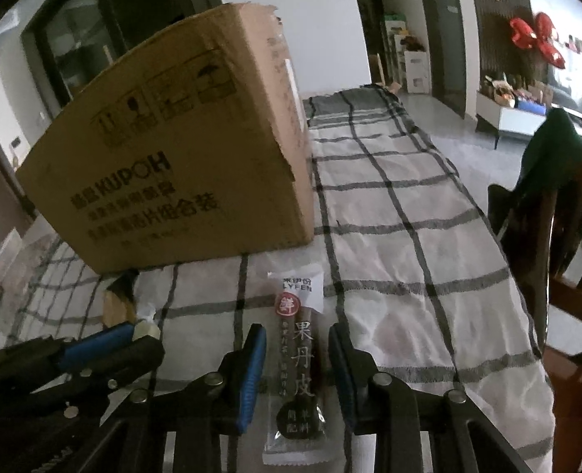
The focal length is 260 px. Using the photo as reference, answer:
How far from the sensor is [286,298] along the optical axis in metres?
0.125

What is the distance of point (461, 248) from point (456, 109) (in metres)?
2.884

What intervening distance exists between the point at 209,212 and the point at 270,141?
2.36 inches

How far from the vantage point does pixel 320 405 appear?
89 mm

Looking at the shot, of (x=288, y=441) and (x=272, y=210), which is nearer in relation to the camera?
(x=288, y=441)

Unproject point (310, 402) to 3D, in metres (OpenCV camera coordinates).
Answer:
(0.008, 0.066, 0.087)

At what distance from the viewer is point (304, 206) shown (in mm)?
155

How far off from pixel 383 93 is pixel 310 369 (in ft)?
1.420

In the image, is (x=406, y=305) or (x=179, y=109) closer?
(x=179, y=109)

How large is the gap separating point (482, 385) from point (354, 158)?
8.50 inches

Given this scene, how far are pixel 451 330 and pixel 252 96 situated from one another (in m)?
0.144

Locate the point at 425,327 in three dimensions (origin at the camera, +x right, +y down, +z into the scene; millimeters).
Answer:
(67, 44, 109)

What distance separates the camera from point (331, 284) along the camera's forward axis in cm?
14.1

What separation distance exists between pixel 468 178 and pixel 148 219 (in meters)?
1.662

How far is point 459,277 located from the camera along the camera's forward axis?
121mm

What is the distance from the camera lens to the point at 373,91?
37.9 centimetres

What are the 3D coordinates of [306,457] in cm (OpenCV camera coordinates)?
(0.6, 8.8, 7.4)

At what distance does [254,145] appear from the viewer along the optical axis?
115 millimetres

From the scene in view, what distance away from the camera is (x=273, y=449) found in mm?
76

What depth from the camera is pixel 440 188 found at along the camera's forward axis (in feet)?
0.579

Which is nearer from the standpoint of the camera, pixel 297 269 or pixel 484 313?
pixel 484 313

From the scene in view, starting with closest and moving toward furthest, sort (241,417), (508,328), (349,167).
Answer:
(241,417)
(508,328)
(349,167)

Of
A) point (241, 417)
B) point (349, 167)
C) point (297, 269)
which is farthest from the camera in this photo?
point (349, 167)
